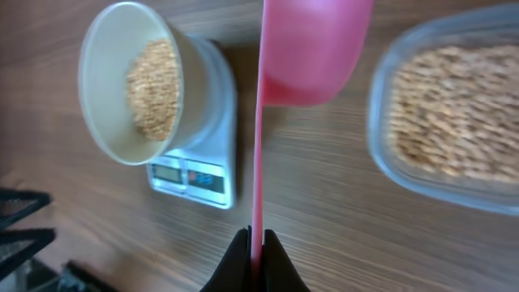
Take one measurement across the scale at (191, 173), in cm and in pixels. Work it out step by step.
True size ≈ 19.8 cm
Opposite edges: (186, 198), (224, 58)
Apparent size = sqrt((224 - 186)^2 + (198 - 58)^2) = 145 px
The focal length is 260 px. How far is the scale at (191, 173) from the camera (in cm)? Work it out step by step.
Distance = focal length * true size / apparent size = 260 * 19.8 / 145 = 35.5 cm
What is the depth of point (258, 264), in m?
0.074
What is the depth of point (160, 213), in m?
0.429
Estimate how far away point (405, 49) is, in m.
0.176
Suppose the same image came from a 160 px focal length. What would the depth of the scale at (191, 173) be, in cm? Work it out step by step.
Distance = focal length * true size / apparent size = 160 * 19.8 / 145 = 21.8 cm
